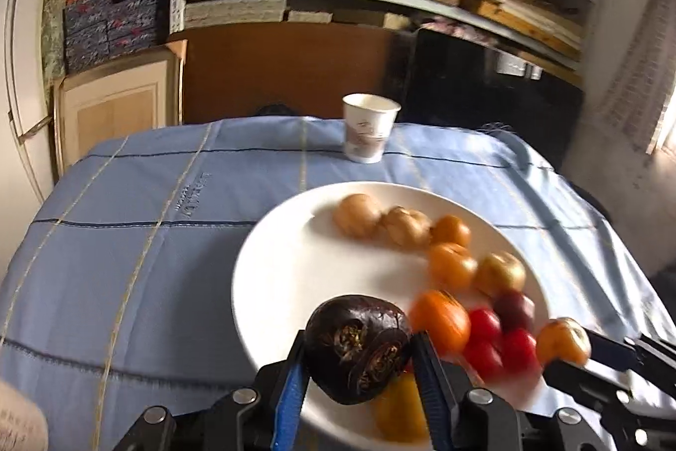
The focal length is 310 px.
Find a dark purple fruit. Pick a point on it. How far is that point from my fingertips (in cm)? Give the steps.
Where the fingertips would meet: pixel (361, 343), depth ≈ 13.1 cm
Dark purple fruit: pixel (359, 356), depth ≈ 9.9 cm
Forward = object depth − fingertip depth = 9.9 − 13.1 = -3.2 cm
Right of the fingertips ≈ -0.1 cm
Down from the fingertips ≈ -0.4 cm
Straight-line distance = √(forward² + right² + down²) = √((-3.2)² + (-0.1)² + (-0.4)²) = 3.2 cm
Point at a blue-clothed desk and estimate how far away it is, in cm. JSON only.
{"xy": [133, 294], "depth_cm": 20.8}
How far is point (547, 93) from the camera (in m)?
1.077
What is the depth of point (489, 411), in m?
0.070
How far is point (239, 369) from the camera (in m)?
0.190
